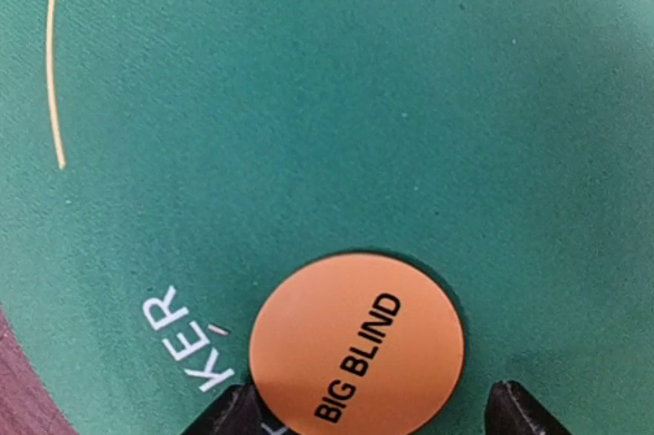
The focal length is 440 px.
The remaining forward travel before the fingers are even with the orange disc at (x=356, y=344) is 0.8 cm.
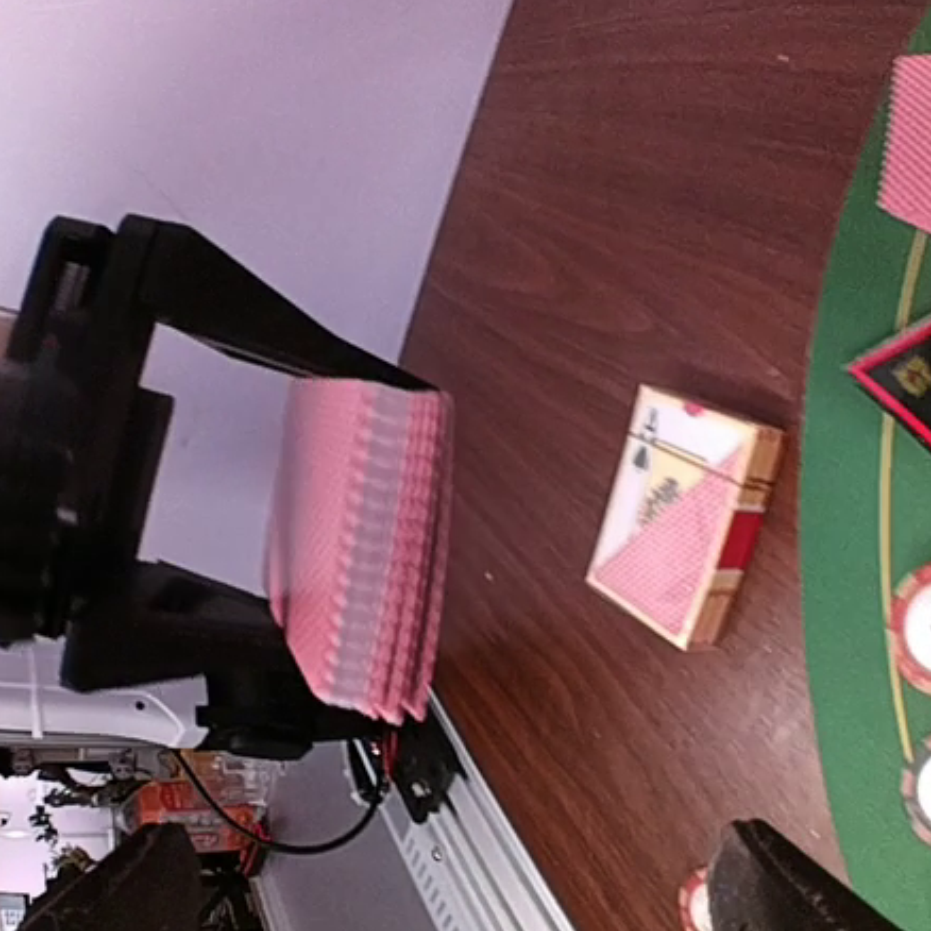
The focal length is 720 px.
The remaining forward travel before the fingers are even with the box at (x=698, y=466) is 18.2 cm.
